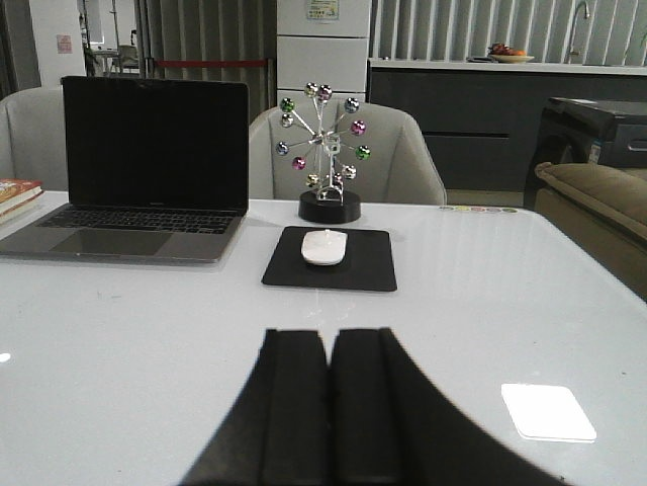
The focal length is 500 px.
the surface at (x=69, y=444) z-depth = 35.6 centimetres
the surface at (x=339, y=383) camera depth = 9.8 centimetres
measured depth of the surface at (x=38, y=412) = 38.5 centimetres
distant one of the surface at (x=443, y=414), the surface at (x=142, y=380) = The surface at (x=142, y=380)
